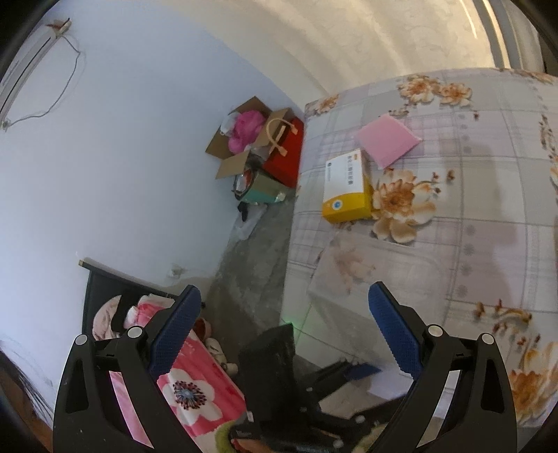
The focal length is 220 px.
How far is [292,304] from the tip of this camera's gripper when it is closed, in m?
0.229

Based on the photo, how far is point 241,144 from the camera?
114.6 centimetres

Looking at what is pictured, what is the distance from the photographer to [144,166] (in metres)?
1.062

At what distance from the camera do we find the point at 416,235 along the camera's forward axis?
0.790ft

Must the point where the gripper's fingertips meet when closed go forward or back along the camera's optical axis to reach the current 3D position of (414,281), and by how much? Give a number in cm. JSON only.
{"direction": "forward", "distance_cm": 9.2}

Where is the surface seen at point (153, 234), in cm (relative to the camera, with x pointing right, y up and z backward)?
(-83.3, -2.7, -118.2)

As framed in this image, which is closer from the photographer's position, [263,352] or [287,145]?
[263,352]

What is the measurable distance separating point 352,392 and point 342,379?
6.4cm

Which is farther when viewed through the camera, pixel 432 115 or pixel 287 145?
pixel 287 145

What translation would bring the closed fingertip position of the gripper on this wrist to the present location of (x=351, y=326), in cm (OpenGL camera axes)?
(8.6, -9.1, -12.6)

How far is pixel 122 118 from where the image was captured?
88.0 centimetres

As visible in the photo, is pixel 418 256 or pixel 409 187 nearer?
pixel 418 256

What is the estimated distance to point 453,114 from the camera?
23.5 cm

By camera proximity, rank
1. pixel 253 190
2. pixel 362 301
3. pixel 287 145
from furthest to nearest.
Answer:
pixel 253 190, pixel 287 145, pixel 362 301

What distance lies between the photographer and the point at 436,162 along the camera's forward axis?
246mm

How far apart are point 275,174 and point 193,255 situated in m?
0.782

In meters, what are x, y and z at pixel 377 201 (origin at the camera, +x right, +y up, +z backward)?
(0.137, 0.043, -0.301)

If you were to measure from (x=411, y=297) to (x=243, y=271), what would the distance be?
3.798 ft

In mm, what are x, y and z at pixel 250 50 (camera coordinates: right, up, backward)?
(-163, 852, -746)

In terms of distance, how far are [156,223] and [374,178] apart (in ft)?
4.225

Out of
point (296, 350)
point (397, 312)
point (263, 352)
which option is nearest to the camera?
point (397, 312)

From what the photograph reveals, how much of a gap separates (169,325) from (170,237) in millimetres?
1374

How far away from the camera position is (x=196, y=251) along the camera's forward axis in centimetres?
139.0

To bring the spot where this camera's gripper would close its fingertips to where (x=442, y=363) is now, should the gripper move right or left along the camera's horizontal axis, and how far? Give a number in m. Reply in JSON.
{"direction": "right", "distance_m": 0.050}

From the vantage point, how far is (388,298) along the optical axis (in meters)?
0.090

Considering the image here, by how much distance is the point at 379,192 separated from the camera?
0.998 feet

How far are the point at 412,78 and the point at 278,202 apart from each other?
1056 mm
